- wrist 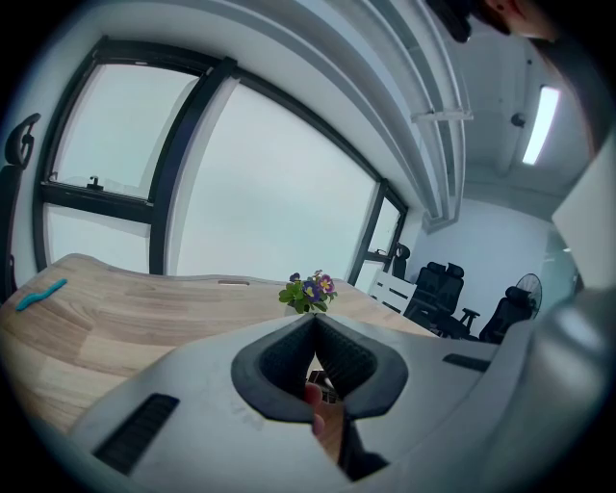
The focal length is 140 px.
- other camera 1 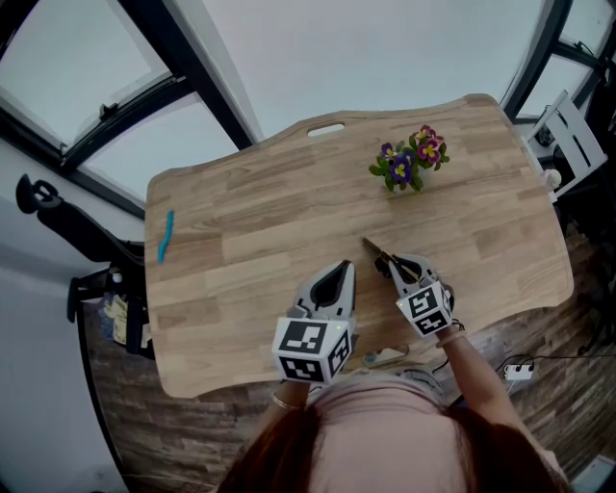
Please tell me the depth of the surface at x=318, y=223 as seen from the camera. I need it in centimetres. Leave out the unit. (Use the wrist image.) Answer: 117.0
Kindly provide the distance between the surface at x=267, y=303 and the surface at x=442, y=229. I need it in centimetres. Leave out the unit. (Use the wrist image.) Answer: 332.5
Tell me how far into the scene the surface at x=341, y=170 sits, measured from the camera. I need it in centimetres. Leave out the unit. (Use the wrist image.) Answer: 115.1
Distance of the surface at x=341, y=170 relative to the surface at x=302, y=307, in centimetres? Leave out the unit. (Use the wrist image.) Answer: 116.2
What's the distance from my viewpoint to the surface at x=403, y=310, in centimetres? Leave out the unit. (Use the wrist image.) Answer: 95.7
